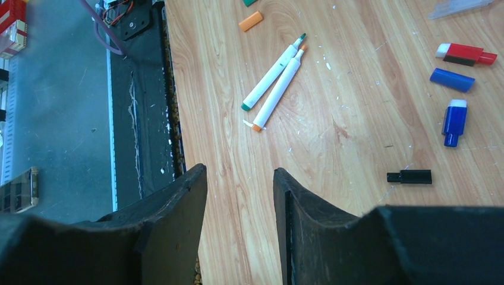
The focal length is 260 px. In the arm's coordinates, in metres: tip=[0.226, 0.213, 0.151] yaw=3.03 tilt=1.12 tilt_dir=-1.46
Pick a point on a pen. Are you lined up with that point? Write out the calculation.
Pen: pixel (277, 68)
Spot straight below the gripper: (297, 180)
Error right in the picture ≈ -0.017 m
Error up in the picture ≈ 0.128 m
Picture right, in the arm's axes = (cos(yaw), sin(yaw)) = (cos(3.03), sin(3.03)) = (-0.994, 0.111)
Picture up, in the arm's axes = (-sin(yaw), cos(yaw)) = (-0.111, -0.994)
Move = error right × picture right + error up × picture up = -0.017 × (-0.994, 0.111) + 0.128 × (-0.111, -0.994) = (0.003, -0.129) m
New position = tip + move = (0.226, 0.213) + (0.003, -0.129) = (0.229, 0.084) m
Distance to move = √(0.003² + (-0.129)²) = 0.129 m
Lined up (within 0.02 m)? 0.129 ≥ 0.02, so no
